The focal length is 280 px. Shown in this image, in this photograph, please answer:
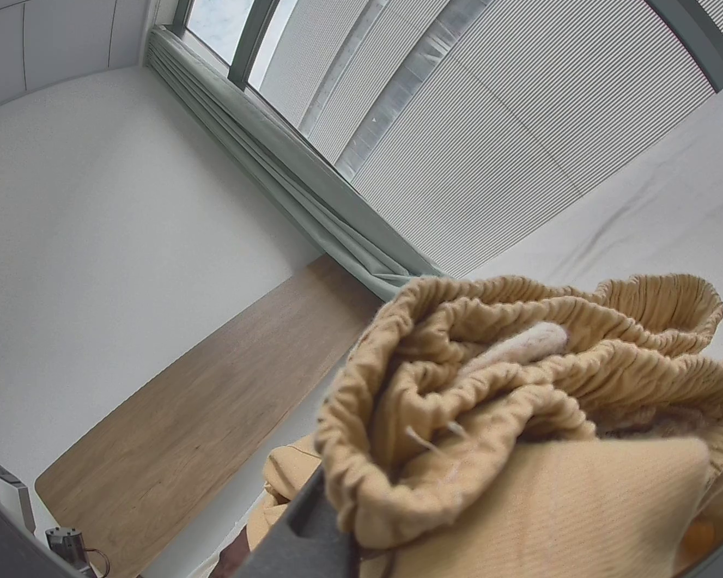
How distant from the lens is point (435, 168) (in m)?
0.996

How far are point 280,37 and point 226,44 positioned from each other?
0.552m

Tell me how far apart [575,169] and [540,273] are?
0.488 metres

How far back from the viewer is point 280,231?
1329 mm

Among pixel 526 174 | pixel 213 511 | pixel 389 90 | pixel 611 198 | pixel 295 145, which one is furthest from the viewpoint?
pixel 295 145

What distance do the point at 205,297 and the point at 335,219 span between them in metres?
0.617

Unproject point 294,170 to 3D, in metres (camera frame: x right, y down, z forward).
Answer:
(-0.302, -0.523, 1.185)

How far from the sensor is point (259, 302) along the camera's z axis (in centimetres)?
107.3

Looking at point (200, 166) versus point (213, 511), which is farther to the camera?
point (200, 166)

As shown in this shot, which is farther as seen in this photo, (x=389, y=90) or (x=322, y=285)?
(x=322, y=285)

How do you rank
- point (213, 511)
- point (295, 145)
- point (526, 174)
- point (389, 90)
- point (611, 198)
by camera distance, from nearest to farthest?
point (611, 198) → point (213, 511) → point (526, 174) → point (389, 90) → point (295, 145)

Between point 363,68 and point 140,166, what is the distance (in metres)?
1.136

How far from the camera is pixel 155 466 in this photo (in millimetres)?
634

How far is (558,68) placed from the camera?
0.610 meters

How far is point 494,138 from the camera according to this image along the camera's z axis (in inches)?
32.69

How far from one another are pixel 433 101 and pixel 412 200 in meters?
0.392

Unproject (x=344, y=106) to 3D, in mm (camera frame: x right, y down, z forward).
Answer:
(-81, -783, 1083)

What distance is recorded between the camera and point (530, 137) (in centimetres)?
76.4

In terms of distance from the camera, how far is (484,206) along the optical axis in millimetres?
957

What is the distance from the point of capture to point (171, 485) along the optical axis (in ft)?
2.058

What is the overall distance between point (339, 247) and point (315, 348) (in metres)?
0.450

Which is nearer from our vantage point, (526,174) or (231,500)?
(231,500)

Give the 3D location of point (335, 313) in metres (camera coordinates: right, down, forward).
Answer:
(-0.110, 0.105, 1.209)
